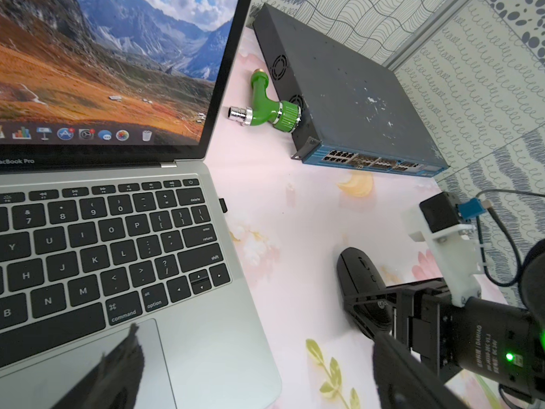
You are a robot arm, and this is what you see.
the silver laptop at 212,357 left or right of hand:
left
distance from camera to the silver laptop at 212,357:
20.5 centimeters
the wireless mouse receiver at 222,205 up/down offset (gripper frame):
down 4.0 centimeters
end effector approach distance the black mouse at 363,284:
16.9 centimeters
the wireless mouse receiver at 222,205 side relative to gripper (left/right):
left
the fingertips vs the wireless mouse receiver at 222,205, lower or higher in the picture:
lower
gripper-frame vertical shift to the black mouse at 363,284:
down 13.3 centimeters
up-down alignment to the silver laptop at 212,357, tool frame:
down 10.7 centimeters
